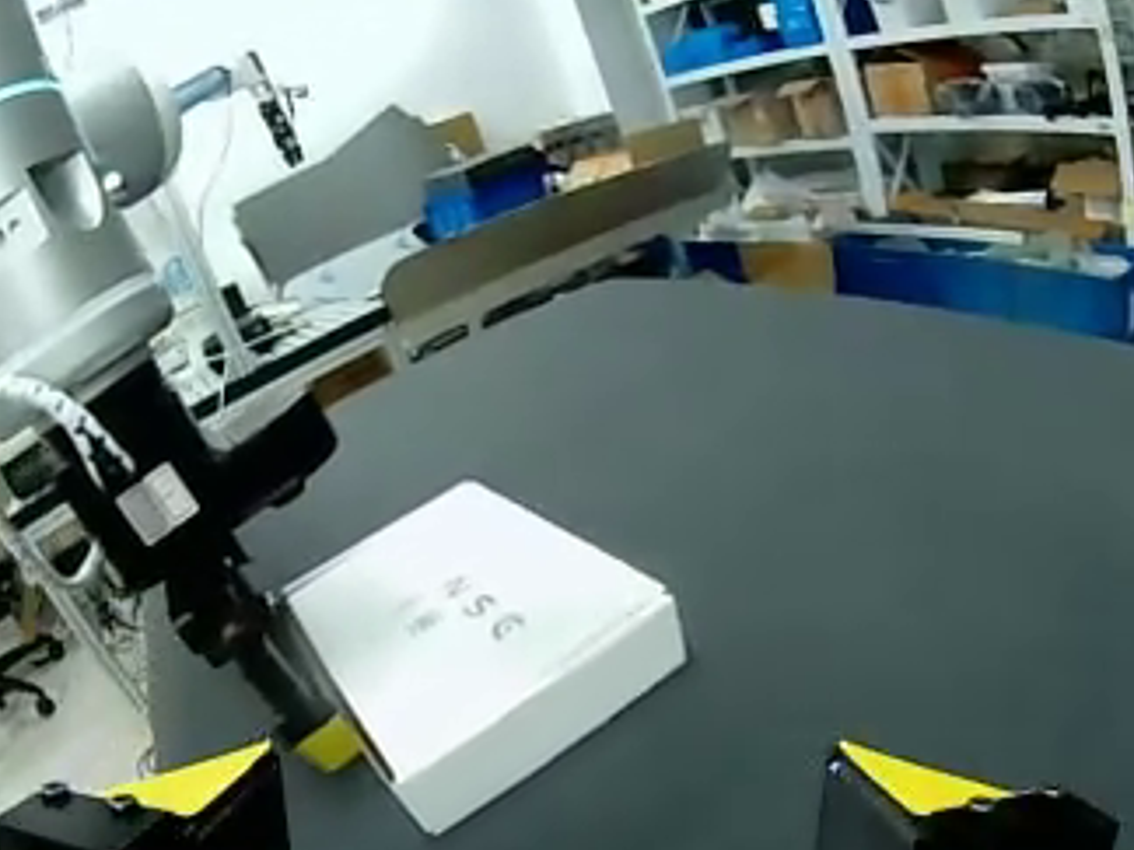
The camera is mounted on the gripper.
Input: Quick check: the white box wider than 0.2 m?
[a] No [b] Yes
Output: [a] No
Input: From where this photo was taken, how far away is the white box?
[a] 1.23 m [b] 2.42 m [c] 0.63 m [d] 0.32 m
Output: [d] 0.32 m
